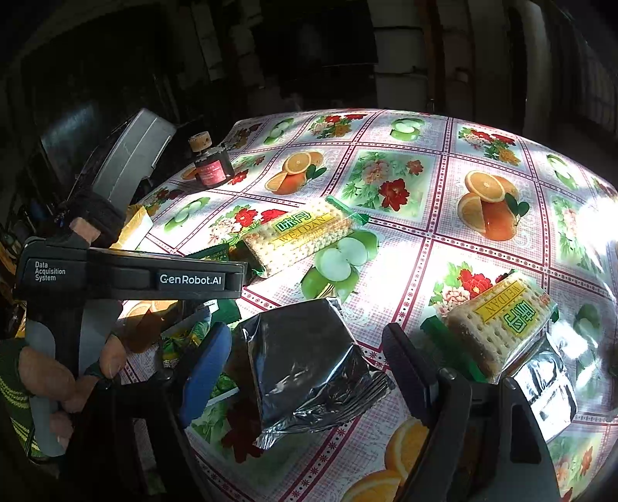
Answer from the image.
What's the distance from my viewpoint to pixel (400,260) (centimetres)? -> 18.2cm.
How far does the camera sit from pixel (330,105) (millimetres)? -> 2030mm.
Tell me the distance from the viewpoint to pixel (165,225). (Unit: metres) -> 0.305m.
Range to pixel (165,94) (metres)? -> 2.219m.
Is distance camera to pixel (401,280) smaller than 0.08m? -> No.
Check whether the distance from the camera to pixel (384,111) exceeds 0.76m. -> No.
